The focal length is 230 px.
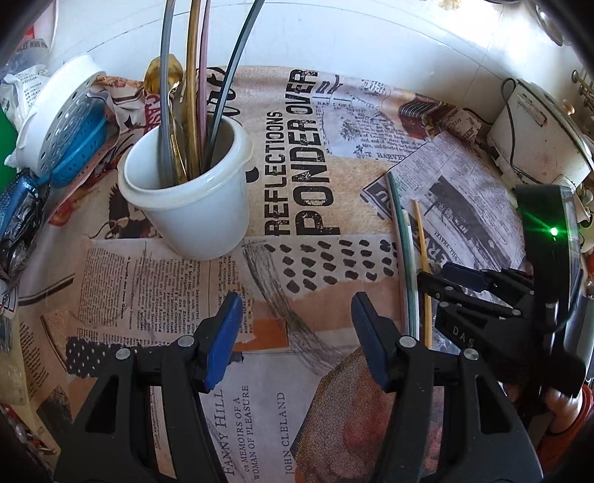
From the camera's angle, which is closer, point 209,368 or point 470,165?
point 209,368

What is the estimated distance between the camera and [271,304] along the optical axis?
0.175 metres

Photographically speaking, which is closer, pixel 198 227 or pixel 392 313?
pixel 198 227

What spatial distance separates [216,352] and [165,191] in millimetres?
84

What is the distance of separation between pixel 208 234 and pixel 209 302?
0.189ft

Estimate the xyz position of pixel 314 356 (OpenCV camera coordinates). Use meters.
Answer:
(0.013, 0.089, 0.158)

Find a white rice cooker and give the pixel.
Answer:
(538, 149)

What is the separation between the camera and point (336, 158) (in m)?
0.262

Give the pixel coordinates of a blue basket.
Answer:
[84,147]

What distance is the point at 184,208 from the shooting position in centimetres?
11.7

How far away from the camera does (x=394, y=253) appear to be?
0.207 meters

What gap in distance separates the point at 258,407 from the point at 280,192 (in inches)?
7.71

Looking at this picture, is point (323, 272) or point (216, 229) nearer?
point (216, 229)

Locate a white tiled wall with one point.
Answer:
(371, 37)

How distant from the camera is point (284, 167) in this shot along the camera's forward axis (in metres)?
0.246

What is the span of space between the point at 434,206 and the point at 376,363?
23.1 cm

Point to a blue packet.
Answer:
(19,208)

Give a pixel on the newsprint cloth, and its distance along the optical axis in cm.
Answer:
(297, 156), 25.8 cm

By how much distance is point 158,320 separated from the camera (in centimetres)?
15.6

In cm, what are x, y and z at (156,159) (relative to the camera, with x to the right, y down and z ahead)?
(-10.6, -6.0, 14.0)

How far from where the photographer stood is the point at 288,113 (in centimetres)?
30.3

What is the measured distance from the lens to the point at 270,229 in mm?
207

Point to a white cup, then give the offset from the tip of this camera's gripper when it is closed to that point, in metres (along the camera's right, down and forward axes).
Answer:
(193, 201), offset (-0.056, -0.055, -0.017)
